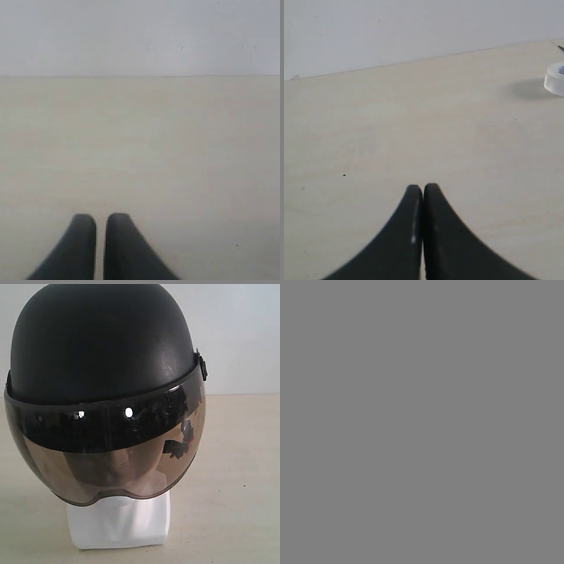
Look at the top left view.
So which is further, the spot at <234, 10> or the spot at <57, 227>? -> the spot at <234, 10>
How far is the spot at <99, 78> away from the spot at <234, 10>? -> roughly 223mm
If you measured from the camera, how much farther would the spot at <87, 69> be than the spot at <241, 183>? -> roughly 212mm
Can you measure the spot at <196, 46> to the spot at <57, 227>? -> roughly 396mm
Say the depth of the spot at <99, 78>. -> roughly 685mm
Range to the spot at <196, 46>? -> roughly 676mm
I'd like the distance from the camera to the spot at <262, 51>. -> roughly 693mm
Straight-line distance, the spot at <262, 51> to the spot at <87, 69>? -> roughly 273mm
